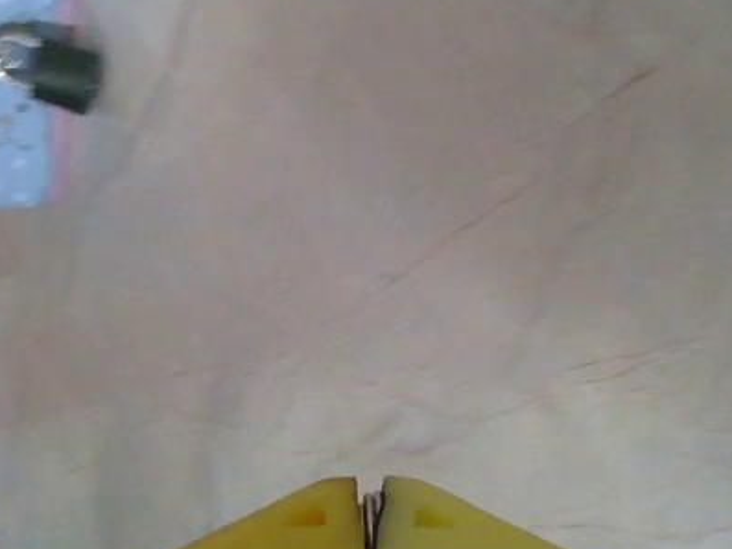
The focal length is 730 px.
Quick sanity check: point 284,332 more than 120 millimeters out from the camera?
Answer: yes
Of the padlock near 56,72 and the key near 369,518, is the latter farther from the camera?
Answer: no
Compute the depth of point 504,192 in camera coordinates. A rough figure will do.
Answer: around 20 centimeters
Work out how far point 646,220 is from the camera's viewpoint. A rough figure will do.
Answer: around 17 centimeters
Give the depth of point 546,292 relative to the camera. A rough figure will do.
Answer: around 19 centimeters
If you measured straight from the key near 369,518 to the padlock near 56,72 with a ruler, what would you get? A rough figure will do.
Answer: around 32 centimeters
